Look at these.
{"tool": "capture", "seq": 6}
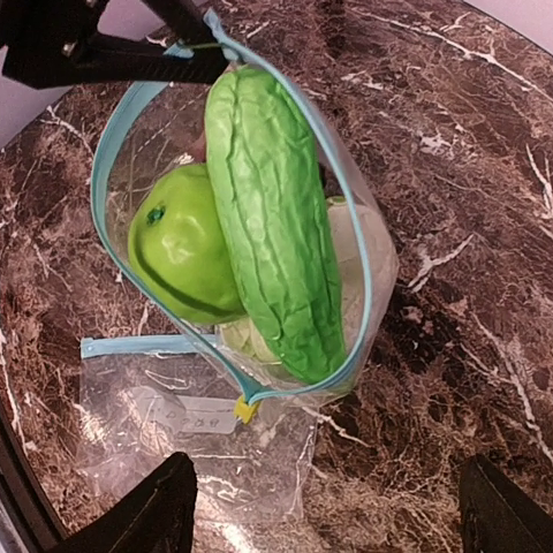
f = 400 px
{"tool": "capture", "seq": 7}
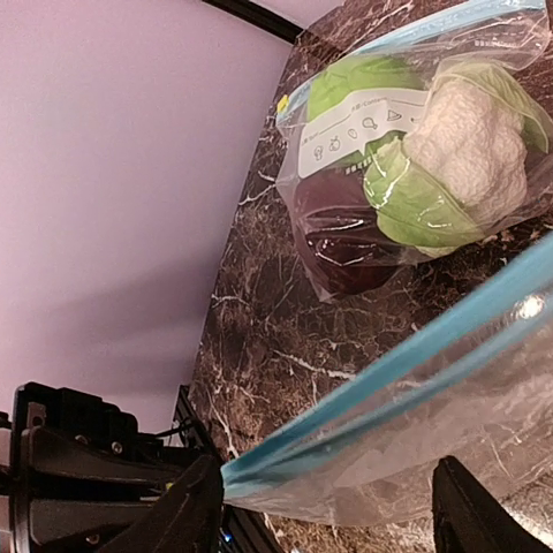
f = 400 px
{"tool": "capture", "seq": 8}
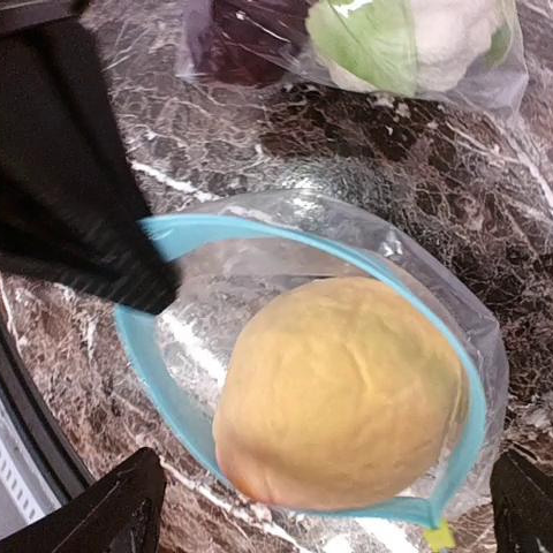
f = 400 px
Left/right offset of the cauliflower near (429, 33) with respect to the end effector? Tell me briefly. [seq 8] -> About 4 cm right, I think.
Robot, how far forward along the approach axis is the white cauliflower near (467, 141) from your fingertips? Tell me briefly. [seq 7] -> 12 cm or so.
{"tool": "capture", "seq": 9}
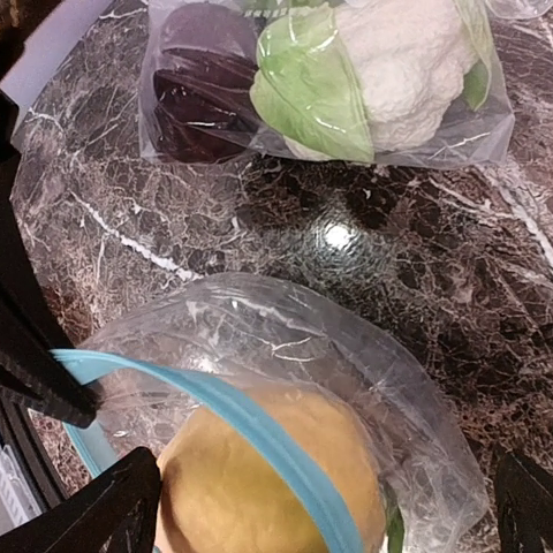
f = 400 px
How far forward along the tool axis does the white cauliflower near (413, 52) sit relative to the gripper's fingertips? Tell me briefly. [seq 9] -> 9 cm or so.
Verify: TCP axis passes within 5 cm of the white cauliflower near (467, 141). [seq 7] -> no
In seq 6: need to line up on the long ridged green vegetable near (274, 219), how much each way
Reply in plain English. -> Needs 2 cm left and 5 cm up to point at the long ridged green vegetable near (274, 219).
